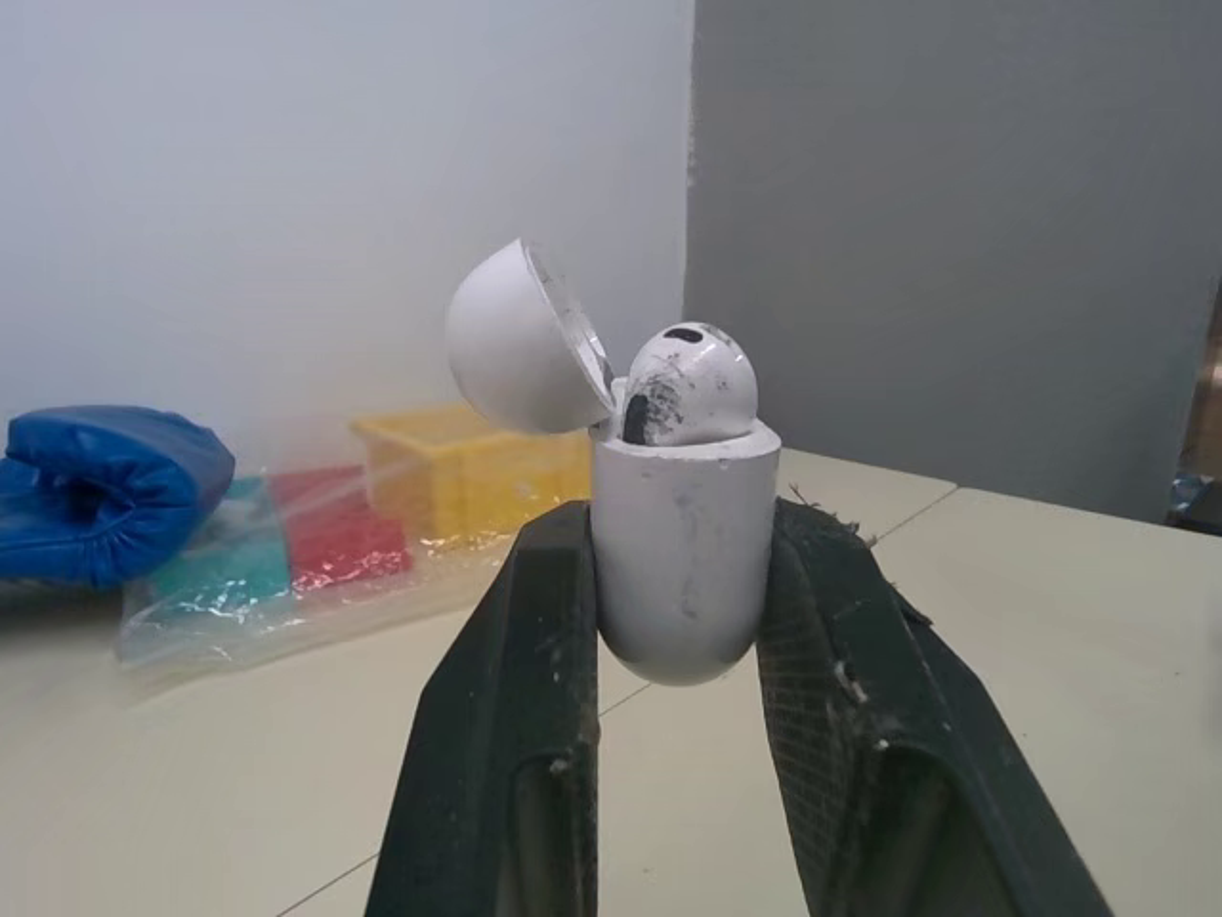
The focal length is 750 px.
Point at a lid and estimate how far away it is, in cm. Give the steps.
Pixel: (527, 362)
Opposite edges: (479, 265), (562, 431)
Size in the image = √((562 - 479)² + (431 - 265)²) = 186 px
Physical size ≈ 2.0 cm
Distance from the camera = focal length · physical size / size in the image = 750 · 2.0 / 186 = 8.1 cm
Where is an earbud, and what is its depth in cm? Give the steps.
Pixel: (694, 392)
Opposite edges: (627, 384), (757, 384)
Size in the image = 757 - 627 = 130 px
Physical size ≈ 1.4 cm
Distance from the camera = focal length · physical size / size in the image = 750 · 1.4 / 130 = 8.1 cm
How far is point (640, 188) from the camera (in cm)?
89.1
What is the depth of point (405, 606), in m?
0.419
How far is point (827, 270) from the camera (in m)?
0.821
